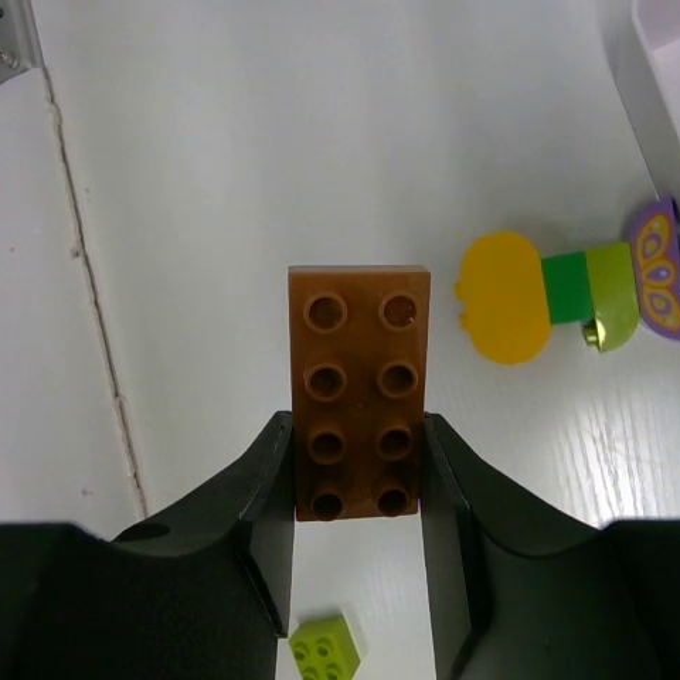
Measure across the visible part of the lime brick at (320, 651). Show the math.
True span ≈ 3.6 cm
Opposite edges: (295, 657), (354, 645)
Apparent span = √((354 - 295)² + (657 - 645)²) = 60 px
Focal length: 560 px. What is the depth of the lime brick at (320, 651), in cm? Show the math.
Distance from the camera = focal length × true span / apparent span = 560 × 3.6 / 60 = 33.6 cm
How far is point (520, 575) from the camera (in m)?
0.054
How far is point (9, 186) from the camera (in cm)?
38.1
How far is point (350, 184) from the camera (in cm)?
31.0
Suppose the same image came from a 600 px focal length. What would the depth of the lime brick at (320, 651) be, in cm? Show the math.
Distance from the camera = focal length × true span / apparent span = 600 × 3.6 / 60 = 36.0 cm
